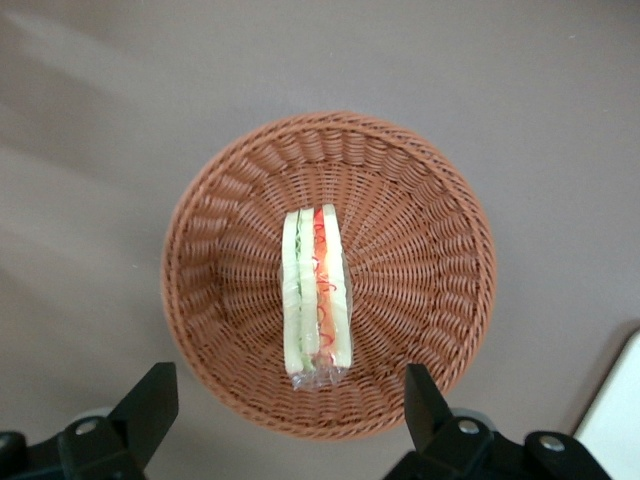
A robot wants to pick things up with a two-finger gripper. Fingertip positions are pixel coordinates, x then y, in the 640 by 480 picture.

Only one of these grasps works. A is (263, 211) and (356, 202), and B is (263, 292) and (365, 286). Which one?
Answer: B

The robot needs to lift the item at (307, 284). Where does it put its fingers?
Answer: [[269, 292], [359, 284]]

